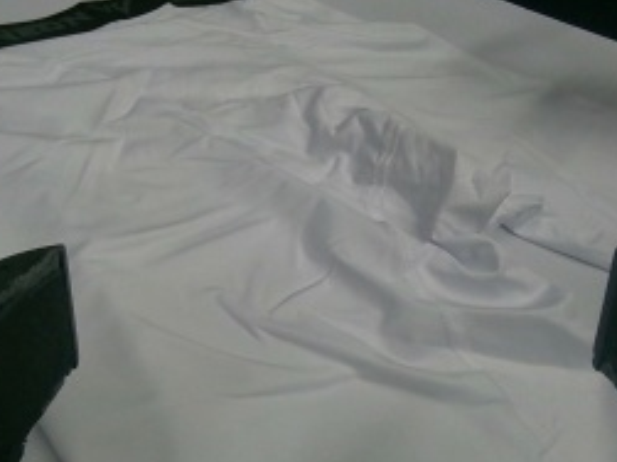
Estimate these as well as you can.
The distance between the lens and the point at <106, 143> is 25.5 cm.
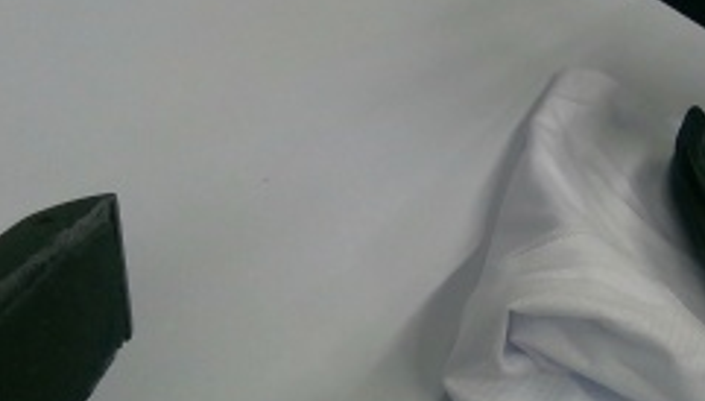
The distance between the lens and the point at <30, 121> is 19.2 cm.
